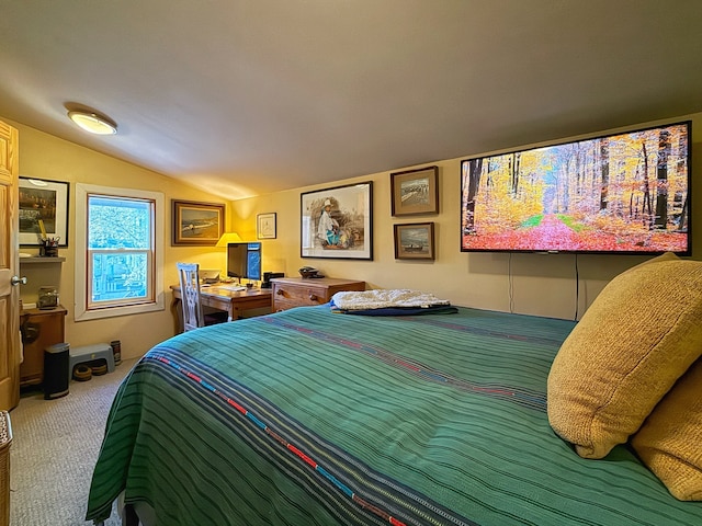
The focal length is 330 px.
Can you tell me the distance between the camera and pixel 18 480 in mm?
1776

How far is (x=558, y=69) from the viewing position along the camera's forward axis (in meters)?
1.57

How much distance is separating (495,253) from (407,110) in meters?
1.13

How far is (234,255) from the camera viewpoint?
4137mm

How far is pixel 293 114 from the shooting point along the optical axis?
2344 millimetres

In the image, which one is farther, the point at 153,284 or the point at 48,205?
the point at 153,284

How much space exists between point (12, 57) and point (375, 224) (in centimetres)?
274

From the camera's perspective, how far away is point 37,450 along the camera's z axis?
2039 mm

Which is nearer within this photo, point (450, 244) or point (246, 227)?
point (450, 244)

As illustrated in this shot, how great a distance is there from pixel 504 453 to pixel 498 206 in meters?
1.69

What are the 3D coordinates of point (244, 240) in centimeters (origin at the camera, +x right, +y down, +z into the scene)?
(-144, -30, 446)

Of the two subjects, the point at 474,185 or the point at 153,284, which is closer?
the point at 474,185

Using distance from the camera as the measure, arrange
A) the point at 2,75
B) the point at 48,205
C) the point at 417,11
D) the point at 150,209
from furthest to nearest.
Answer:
the point at 150,209, the point at 48,205, the point at 2,75, the point at 417,11

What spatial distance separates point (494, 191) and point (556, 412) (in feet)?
5.32

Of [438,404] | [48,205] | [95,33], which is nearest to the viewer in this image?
[438,404]

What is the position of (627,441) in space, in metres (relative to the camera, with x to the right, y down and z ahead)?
(0.55, 0.35, 0.66)

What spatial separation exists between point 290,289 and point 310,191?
1.12 m

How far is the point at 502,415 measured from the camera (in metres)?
0.80

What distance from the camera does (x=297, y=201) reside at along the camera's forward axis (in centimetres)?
374

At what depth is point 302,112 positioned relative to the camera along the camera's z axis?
2.30 metres

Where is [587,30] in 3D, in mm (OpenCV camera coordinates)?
(971, -957, 1365)

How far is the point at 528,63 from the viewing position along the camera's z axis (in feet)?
5.14

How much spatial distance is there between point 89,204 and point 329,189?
258 cm
